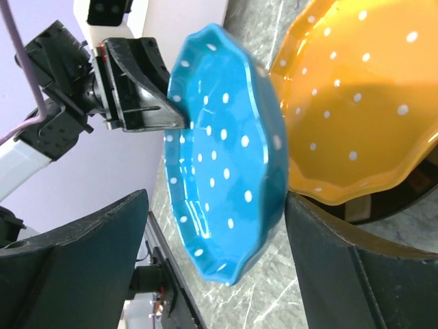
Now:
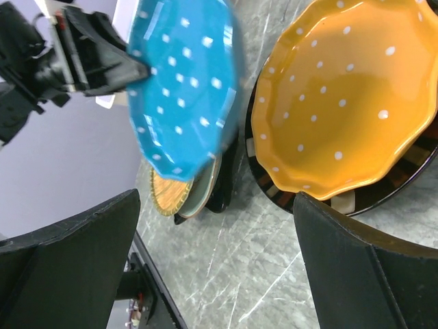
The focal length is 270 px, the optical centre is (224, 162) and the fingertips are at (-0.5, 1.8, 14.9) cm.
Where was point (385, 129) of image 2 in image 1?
[405, 126]
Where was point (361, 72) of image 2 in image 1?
[377, 62]
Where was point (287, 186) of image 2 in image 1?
[297, 188]
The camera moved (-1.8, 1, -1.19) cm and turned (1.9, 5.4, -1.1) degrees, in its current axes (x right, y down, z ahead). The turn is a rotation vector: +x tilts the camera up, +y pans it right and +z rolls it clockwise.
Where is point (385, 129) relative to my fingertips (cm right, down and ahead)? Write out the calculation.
Same point in image 1: (405, 126)
Lens distortion: small
With the camera's turn undone = (405, 126) rotated by (-1.9, -5.4, 1.1) degrees = (370, 140)
Disparity in x = 370 - 385 = -15 px
Pixels from centre = 370 - 224 = 146 px
Depth = (focal length × move right - pixels from centre × move ahead) / disparity = (270 × (-1.8) - 146 × (-1.19)) / (-15) = (-486 - (-173.74)) / (-15) = -312.26 / (-15) = 20.8 cm
Right of the camera ≈ 12.6 cm
Down from the camera ≈ -2.6 cm
Offset = (right, down, depth) - fingertips = (12.6, -2.6, 20.8) - (-0.5, 1.8, 14.9) = (13.1, -4.4, 5.9) cm
Would the fingertips close on that exact spot? no
